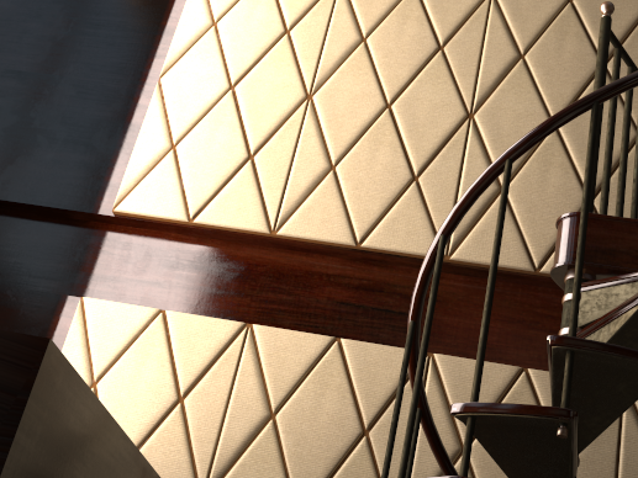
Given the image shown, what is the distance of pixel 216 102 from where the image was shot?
4.11 metres

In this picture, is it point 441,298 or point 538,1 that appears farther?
point 538,1

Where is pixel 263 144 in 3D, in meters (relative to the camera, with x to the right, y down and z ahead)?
(-0.20, -0.35, 4.00)

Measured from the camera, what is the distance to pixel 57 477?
8.19 ft

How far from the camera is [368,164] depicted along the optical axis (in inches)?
153

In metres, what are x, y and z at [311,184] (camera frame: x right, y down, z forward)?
(-0.03, -0.20, 3.88)

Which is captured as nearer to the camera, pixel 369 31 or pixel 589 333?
pixel 589 333

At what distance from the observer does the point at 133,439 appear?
3.51 metres

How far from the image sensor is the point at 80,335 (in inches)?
146

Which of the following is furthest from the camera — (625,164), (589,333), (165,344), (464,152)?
(464,152)

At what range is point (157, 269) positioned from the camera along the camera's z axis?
390 cm

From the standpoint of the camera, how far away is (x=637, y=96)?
154 inches

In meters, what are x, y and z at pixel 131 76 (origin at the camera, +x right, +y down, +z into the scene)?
(-0.73, -0.63, 4.23)

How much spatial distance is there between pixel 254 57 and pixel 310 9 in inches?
12.4

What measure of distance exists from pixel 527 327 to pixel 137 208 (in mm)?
1419

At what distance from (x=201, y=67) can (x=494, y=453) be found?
216 cm

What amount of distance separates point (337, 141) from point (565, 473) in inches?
68.6

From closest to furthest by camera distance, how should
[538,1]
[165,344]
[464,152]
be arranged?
[165,344]
[464,152]
[538,1]

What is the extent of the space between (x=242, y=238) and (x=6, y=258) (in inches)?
34.3

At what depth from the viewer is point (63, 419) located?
8.13 feet

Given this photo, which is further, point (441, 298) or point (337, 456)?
point (441, 298)

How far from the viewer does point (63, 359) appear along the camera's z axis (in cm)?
243

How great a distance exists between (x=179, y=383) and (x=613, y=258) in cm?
146
